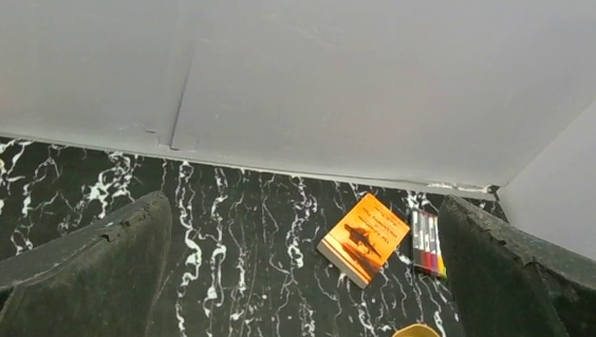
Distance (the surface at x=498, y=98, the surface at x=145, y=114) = 65.7 centimetres.
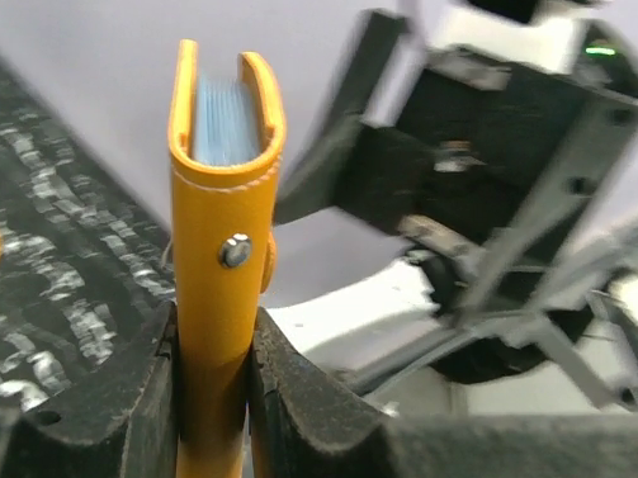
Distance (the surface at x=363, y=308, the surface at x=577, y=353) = 41.5 centimetres.
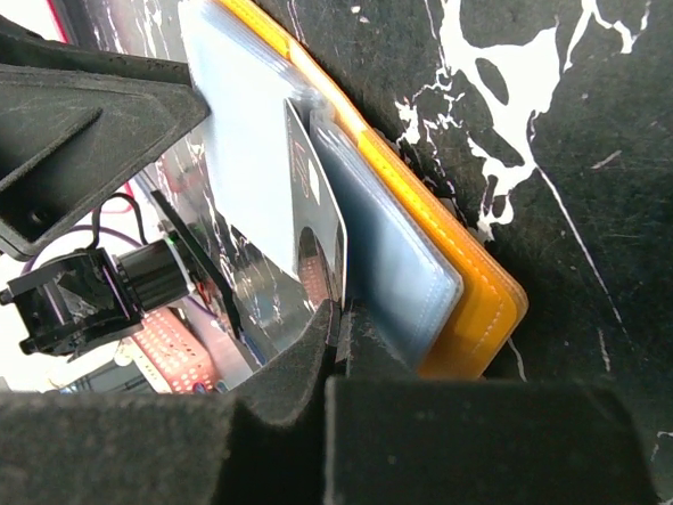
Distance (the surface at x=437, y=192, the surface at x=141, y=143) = 11.9 centimetres.
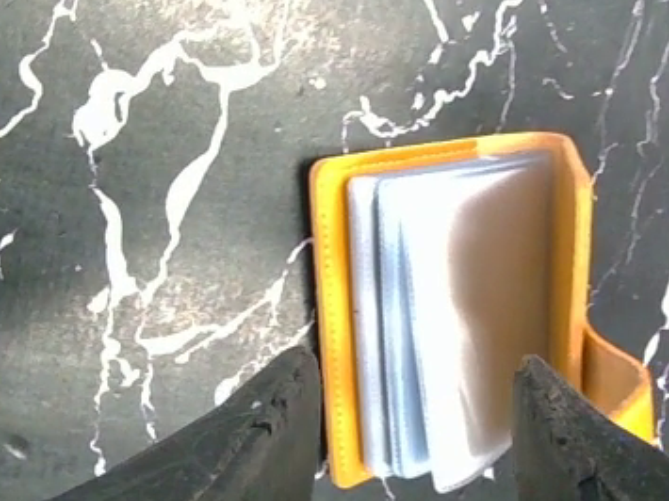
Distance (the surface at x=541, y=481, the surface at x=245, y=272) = 13.8 centimetres.
